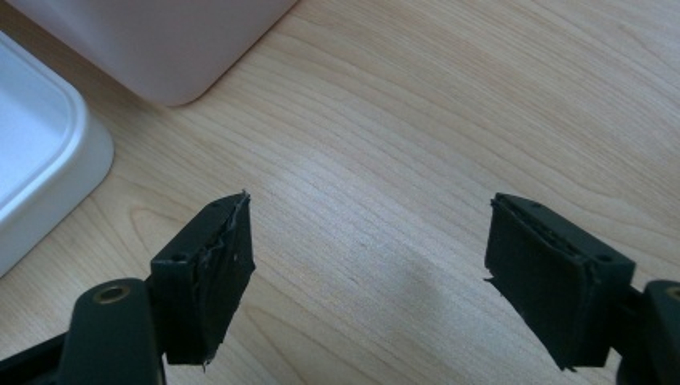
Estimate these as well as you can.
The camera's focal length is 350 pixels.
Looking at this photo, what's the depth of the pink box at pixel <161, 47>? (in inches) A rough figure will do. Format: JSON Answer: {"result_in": 5}
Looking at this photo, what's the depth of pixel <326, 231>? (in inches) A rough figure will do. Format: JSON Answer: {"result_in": 6}
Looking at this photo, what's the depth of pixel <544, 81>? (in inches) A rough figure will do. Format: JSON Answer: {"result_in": 7}
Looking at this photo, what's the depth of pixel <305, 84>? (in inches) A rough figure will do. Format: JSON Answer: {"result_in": 7}
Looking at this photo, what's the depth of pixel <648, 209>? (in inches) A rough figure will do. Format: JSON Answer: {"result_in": 6}
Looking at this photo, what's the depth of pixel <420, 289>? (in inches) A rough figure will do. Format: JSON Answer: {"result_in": 6}
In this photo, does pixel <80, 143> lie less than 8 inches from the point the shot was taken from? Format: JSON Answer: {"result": true}
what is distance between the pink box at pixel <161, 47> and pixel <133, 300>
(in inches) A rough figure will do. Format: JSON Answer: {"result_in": 4}
